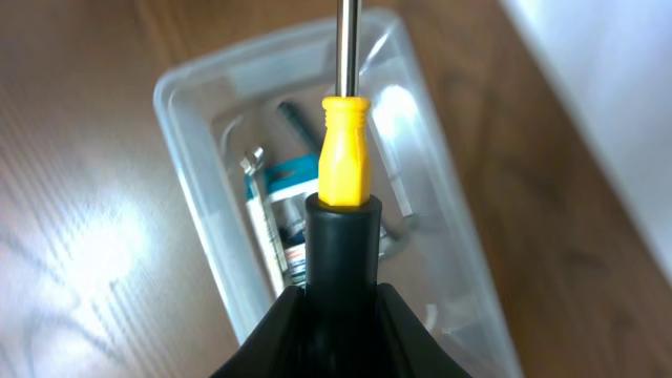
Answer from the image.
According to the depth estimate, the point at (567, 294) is 37.3 cm from the camera.
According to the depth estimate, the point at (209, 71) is 23.9 cm from the camera.
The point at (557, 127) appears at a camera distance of 37.4 cm.
